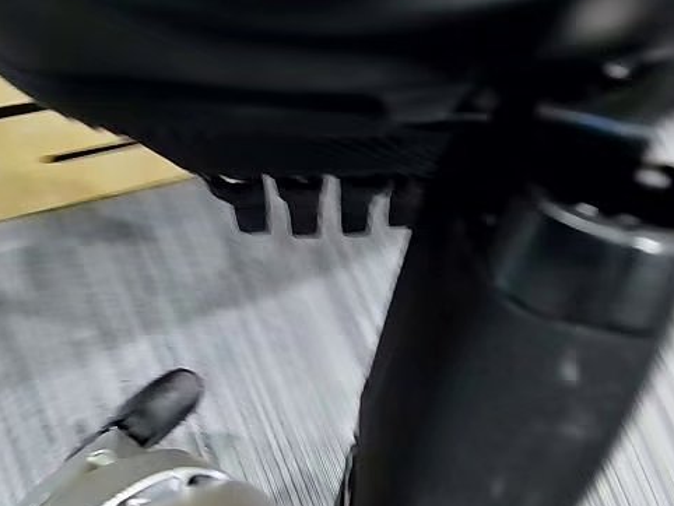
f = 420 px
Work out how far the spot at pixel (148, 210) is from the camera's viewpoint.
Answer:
It's 0.651 meters away.
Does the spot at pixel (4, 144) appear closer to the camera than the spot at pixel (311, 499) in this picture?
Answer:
Yes.
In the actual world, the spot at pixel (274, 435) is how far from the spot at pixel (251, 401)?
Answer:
Roughly 0.062 meters.
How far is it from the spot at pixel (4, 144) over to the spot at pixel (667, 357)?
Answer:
Around 1.225 meters.
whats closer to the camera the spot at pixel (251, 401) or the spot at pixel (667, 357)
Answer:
Going with the spot at pixel (251, 401).
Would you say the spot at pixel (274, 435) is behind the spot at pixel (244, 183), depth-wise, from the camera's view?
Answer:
Yes.
